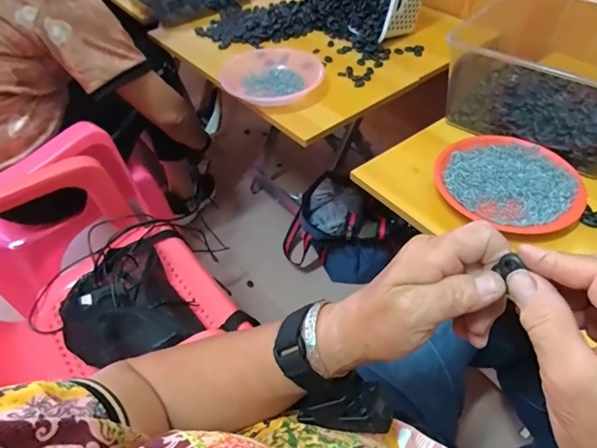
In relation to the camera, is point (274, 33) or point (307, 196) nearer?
point (274, 33)

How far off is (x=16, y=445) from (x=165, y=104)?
780 millimetres

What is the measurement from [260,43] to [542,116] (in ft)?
2.009

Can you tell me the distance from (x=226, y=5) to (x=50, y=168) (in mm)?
629

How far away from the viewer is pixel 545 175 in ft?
1.835

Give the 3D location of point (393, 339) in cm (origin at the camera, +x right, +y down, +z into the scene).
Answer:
(5.6, 6.8, 23.6)

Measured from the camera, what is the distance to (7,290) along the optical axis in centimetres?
85.4

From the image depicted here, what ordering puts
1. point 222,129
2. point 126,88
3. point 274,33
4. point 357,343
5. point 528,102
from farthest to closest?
1. point 222,129
2. point 274,33
3. point 126,88
4. point 528,102
5. point 357,343

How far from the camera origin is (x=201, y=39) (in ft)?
3.166

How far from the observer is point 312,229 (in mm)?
1020

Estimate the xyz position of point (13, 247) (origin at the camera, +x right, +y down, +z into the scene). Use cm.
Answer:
(-56.1, 4.7, 83.1)

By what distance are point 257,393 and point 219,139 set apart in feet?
5.428

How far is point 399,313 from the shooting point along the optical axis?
0.229m

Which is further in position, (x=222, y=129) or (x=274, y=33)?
(x=222, y=129)

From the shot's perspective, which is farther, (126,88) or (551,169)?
(126,88)

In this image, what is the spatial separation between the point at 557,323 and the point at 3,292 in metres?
0.983

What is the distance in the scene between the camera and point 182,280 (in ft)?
2.457

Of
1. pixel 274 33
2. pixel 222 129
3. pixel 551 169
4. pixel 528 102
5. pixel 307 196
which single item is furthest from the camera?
pixel 222 129

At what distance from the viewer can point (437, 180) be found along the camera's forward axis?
56.7cm

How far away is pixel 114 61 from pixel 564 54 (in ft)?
2.916

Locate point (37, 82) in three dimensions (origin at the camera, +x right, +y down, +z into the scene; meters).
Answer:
(-0.438, -0.238, 0.706)

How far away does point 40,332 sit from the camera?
69.7 centimetres

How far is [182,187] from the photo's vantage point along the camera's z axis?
3.865ft
